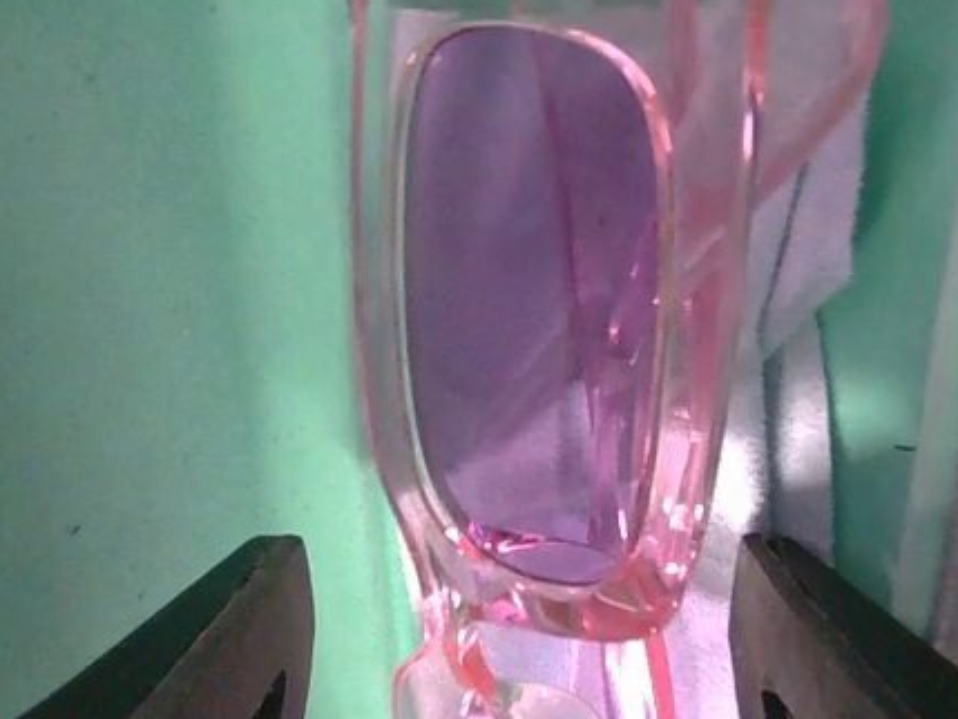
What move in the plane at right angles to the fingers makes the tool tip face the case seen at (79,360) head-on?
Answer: 2.0 inches to the left, 0.8 inches up.
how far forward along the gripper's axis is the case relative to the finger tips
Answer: Around 0.5 inches.
